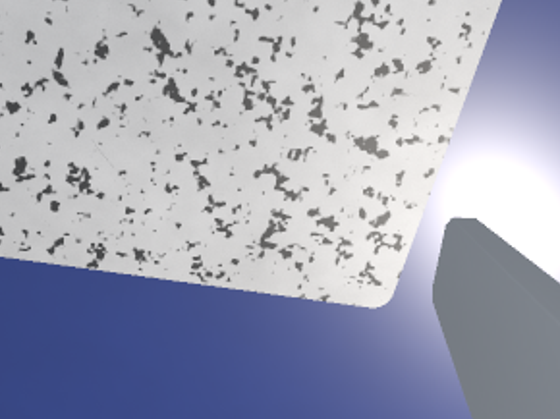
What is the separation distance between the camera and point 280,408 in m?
0.53

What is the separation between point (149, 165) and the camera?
420mm

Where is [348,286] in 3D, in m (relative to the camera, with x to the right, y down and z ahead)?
(0.039, 0.045, 0.480)

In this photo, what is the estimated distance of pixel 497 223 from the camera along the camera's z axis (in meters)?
0.47

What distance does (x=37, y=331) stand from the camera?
471 mm

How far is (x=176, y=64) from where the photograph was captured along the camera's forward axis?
1.290ft

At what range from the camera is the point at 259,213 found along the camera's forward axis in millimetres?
446

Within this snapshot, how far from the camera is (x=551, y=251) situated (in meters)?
0.49

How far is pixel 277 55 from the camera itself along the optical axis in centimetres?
39.9

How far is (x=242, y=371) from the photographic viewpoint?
50.7 cm
